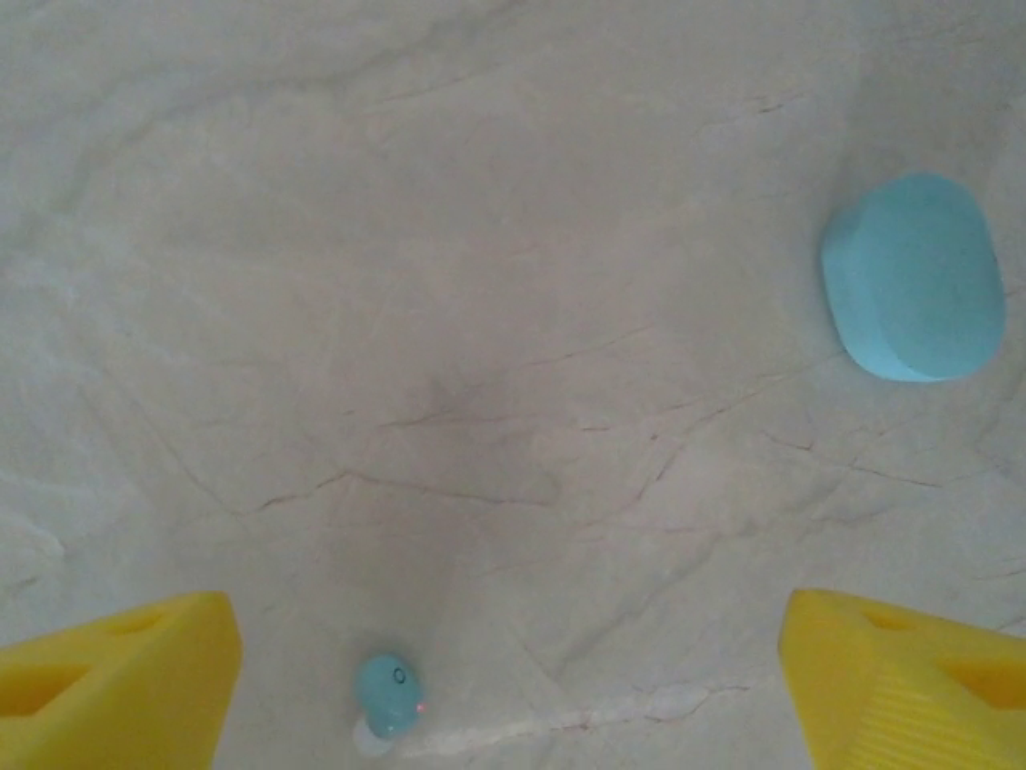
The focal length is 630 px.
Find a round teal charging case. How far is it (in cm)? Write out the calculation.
Position in the image: (909, 265)
Opposite edges: (888, 183), (937, 380)
Span in the image = √((937 − 888)² + (380 − 183)²) = 203 px
Actual span ≈ 5.7 cm
Distance = focal length × actual span ÷ span in the image = 630 × 5.7 ÷ 203 = 17.7 cm
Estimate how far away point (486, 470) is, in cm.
18.7
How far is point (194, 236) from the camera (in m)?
0.183
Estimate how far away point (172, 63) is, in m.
0.185
